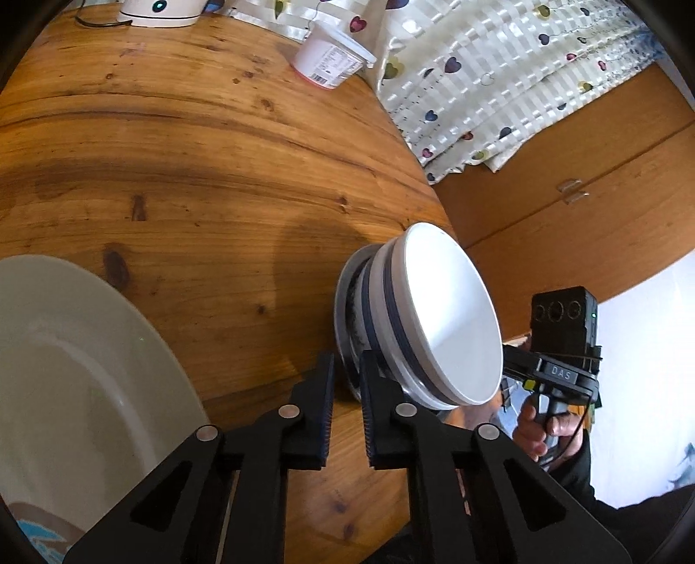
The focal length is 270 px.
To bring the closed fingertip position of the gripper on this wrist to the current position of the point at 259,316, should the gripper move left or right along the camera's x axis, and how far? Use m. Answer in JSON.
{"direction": "left", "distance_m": 0.049}

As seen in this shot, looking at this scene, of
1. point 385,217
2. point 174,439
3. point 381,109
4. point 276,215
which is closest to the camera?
point 174,439

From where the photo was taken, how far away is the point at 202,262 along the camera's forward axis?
13.2 cm

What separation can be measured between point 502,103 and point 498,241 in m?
0.528

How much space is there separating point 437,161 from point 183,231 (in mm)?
1020

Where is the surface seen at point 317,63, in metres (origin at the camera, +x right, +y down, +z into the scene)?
(-0.041, -0.330, 0.279)

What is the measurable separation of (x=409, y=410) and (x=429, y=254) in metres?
0.100

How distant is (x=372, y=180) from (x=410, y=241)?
186 millimetres

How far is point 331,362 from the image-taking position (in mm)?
111

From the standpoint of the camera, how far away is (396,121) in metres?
0.788

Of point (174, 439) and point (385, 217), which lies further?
point (385, 217)

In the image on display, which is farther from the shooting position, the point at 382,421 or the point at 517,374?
the point at 517,374

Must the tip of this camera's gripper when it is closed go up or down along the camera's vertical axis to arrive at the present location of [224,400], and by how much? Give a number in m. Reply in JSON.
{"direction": "down", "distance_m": 0.020}

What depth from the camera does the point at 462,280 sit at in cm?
17.1

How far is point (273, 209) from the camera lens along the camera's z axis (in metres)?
0.180

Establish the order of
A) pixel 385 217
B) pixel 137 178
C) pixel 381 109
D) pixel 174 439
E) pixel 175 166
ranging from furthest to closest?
1. pixel 381 109
2. pixel 385 217
3. pixel 175 166
4. pixel 137 178
5. pixel 174 439

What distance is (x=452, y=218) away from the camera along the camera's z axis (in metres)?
1.014

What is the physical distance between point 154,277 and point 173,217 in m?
0.040

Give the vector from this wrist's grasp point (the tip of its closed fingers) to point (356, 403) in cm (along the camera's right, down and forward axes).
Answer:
(0.7, 4.0, 3.7)

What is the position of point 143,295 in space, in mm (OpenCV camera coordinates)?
(-99, 2, 104)

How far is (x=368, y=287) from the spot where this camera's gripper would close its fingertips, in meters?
0.039

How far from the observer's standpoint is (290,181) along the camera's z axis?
20.2 centimetres

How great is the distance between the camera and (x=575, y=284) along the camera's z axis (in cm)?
69.8

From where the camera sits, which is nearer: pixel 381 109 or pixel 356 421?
pixel 356 421

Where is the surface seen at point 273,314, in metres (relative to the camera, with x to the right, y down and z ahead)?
(-0.042, 0.014, 0.152)

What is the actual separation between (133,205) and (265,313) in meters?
0.104

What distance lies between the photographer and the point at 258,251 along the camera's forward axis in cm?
16.1
